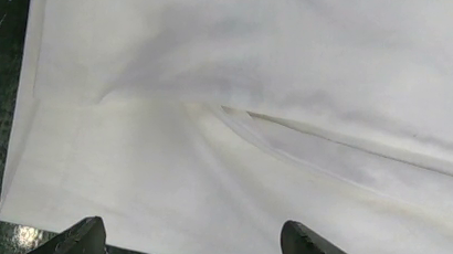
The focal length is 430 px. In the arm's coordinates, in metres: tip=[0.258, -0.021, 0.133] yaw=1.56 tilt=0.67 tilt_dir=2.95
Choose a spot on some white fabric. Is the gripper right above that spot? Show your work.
White fabric: pixel (195, 182)
Where the gripper would land: (166, 165)
Offset right in the image ≈ 0.017 m
Offset up in the image ≈ -0.011 m
Image right, in the arm's axes = (cos(yaw), sin(yaw)) = (cos(1.56), sin(1.56)) = (0.011, 1.000)
Image up, in the arm's axes = (-sin(yaw), cos(yaw)) = (-1.000, 0.011)
Move = offset right × image right + offset up × image up = 0.017 × (0.011, 1.000) + (-0.011) × (-1.000, 0.011) = (0.011, 0.017) m
New position = tip + move = (0.258, -0.021) + (0.011, 0.017) = (0.269, -0.004) m
Length of the move = √(0.011² + 0.017²) = 0.02025 m
Lined up (within 0.02 m)? 0.02025 ≥ 0.02, so no
